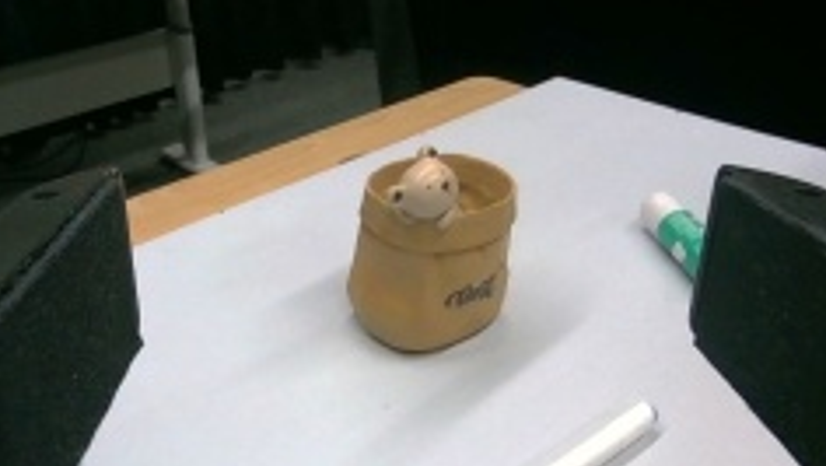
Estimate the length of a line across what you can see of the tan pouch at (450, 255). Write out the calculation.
Physical size ≈ 7.8 cm
Edges: (358, 240), (509, 266)
Apparent size = sqrt((509 - 358)^2 + (266 - 240)^2) = 153 px
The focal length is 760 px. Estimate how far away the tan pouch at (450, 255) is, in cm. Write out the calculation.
Depth = focal length * physical size / apparent size = 760 * 7.8 / 153 = 38.7 cm
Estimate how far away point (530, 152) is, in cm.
60.4
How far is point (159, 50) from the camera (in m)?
1.938
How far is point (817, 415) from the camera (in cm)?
8.8
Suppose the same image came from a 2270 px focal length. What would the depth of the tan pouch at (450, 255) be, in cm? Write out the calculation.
Depth = focal length * physical size / apparent size = 2270 * 7.8 / 153 = 115.7 cm
